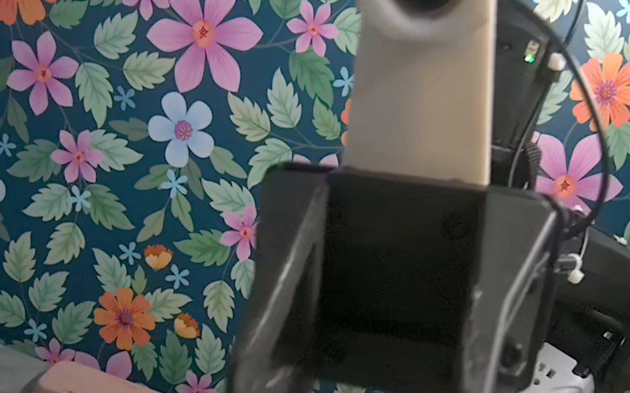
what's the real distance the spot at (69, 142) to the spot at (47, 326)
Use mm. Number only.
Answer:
254
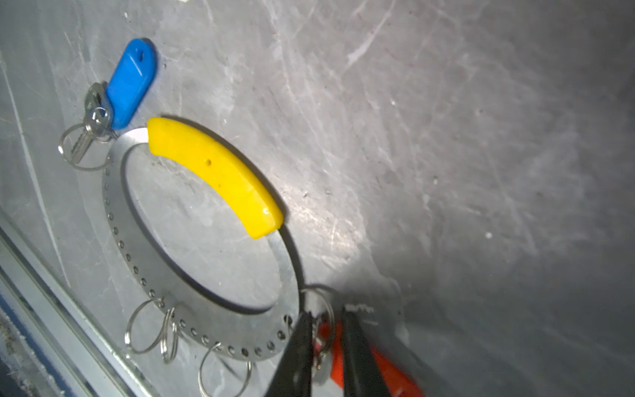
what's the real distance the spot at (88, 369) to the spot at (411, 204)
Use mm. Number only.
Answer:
226
